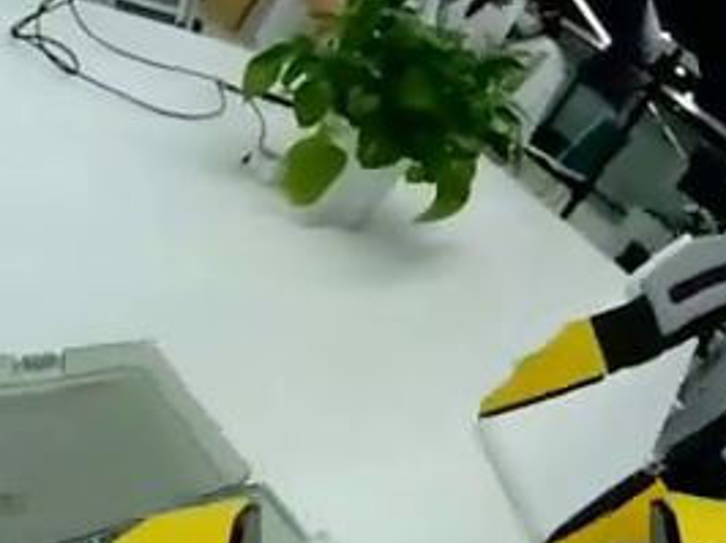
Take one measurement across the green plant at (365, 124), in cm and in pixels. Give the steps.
Real size ≈ 27.6 cm
Endpoints: (290, 200), (454, 36)
Apparent size = √((454 - 290)² + (200 - 36)²) = 232 px
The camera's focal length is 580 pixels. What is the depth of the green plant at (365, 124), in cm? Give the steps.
Depth = focal length × real size / apparent size = 580 × 27.6 / 232 = 69.0 cm
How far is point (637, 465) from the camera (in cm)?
66.8
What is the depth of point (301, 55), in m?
0.64
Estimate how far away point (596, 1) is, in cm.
513.0
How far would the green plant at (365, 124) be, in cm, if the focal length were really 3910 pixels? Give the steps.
Depth = focal length × real size / apparent size = 3910 × 27.6 / 232 = 465.2 cm
